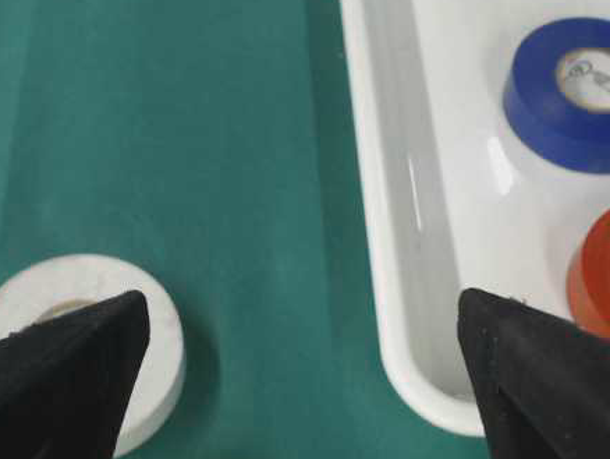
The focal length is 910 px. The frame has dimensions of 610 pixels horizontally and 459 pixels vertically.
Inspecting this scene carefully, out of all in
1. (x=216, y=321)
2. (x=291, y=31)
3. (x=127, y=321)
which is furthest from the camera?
(x=291, y=31)

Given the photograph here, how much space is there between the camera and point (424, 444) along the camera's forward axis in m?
0.32

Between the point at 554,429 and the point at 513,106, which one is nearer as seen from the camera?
the point at 554,429

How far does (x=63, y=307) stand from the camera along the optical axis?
0.31 m

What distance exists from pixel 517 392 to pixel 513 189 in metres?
0.27

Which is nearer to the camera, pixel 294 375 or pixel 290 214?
pixel 294 375

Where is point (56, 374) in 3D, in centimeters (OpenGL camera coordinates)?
(-3.1, -1.8, -11.3)

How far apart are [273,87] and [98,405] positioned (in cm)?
28.1

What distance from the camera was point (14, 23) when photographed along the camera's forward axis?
41.0 cm

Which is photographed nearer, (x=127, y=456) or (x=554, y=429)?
(x=554, y=429)

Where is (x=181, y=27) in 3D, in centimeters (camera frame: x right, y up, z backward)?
(-5.5, 9.1, -41.3)

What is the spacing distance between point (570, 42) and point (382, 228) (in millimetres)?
145

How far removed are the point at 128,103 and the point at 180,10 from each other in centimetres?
5.7

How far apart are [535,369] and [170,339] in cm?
21.3

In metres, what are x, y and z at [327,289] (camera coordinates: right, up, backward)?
(0.009, -0.023, -0.348)

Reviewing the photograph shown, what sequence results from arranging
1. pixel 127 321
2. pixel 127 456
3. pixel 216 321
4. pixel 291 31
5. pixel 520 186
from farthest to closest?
pixel 291 31 > pixel 520 186 > pixel 216 321 > pixel 127 456 > pixel 127 321

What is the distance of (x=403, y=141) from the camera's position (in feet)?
1.27

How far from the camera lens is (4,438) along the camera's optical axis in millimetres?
99

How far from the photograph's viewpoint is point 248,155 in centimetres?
37.9

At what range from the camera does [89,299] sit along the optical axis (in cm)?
31.5

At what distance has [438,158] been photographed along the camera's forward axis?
0.38m

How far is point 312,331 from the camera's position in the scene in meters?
0.34

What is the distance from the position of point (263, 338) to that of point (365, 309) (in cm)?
4.1
